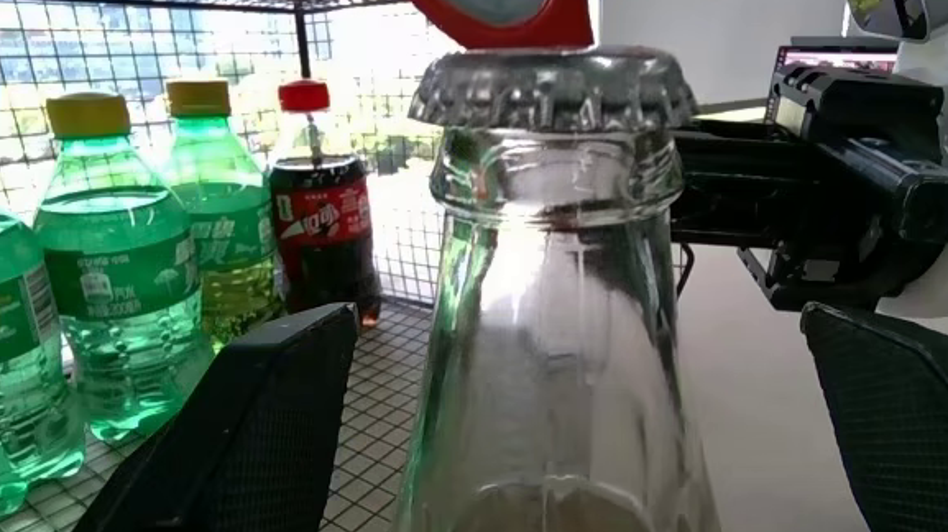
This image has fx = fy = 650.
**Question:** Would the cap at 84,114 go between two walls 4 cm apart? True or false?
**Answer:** true

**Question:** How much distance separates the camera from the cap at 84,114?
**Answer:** about 10.5 in

